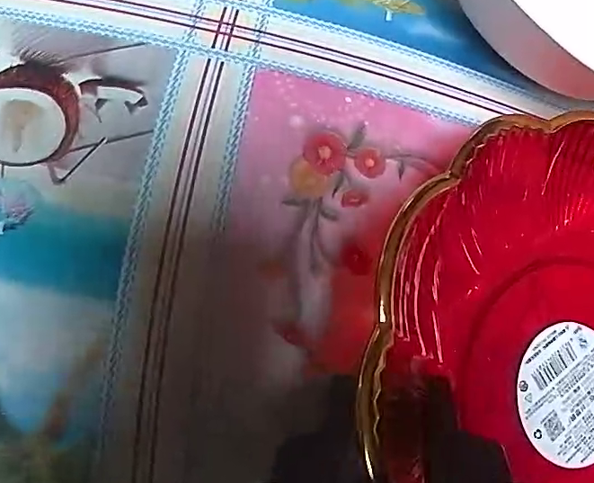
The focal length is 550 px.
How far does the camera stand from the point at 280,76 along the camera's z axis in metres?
0.15

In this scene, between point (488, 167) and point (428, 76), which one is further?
point (428, 76)

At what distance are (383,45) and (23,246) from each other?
115 mm

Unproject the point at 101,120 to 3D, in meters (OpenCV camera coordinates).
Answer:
(-0.049, -0.029, 0.130)

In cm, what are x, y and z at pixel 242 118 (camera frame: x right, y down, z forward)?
(-1.5, -3.1, 14.0)

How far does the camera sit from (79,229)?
121mm

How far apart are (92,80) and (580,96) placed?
5.80 inches

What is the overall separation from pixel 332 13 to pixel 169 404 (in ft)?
0.39

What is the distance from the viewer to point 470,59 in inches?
6.58

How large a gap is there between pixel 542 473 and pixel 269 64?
135 mm

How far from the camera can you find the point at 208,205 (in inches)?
5.15

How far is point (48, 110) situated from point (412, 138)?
9.9 cm

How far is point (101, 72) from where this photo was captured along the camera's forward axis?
0.438 ft

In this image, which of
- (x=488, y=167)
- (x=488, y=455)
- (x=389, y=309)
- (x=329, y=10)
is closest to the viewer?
(x=488, y=455)

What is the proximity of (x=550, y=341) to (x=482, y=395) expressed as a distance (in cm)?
2.9

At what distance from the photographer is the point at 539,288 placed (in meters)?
0.15

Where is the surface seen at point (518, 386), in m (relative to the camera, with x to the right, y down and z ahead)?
(0.058, 0.039, 0.136)

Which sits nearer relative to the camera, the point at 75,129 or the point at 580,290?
the point at 75,129

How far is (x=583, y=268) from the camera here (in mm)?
153

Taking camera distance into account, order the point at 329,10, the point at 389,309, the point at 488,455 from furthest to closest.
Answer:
the point at 329,10
the point at 389,309
the point at 488,455

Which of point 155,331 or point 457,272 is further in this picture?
point 457,272

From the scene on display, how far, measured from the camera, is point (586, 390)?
141 millimetres

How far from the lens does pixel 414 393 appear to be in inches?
4.44
